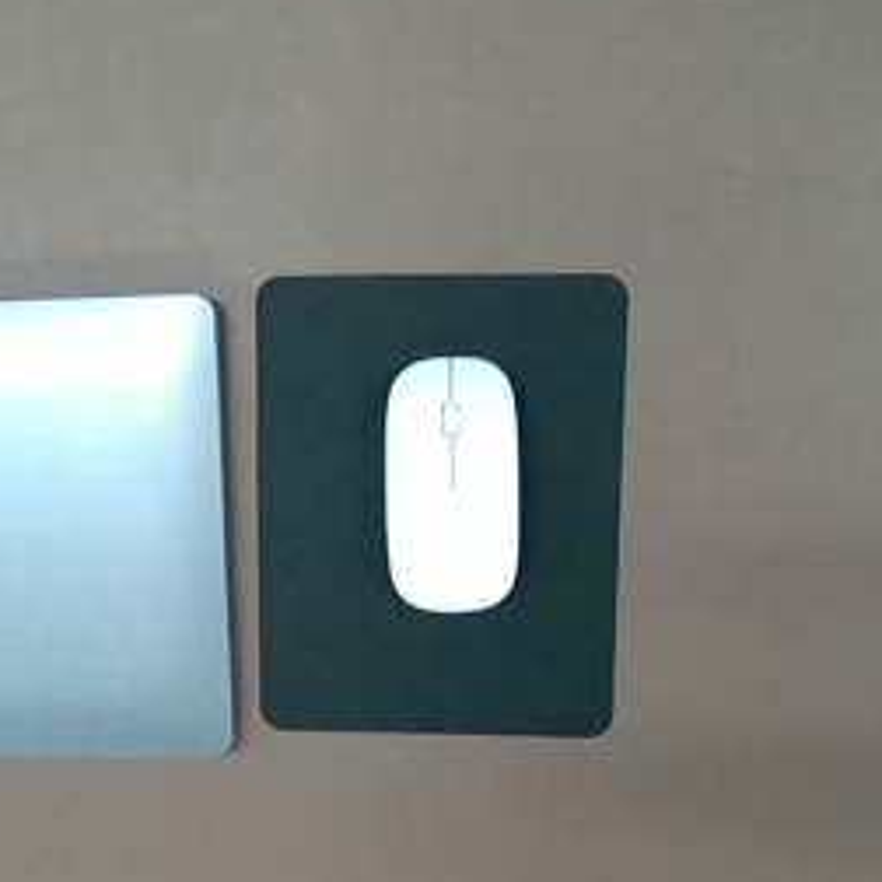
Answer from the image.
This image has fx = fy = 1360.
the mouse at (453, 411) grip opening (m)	0.058
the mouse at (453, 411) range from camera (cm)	58.9
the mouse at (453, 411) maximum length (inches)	4.4
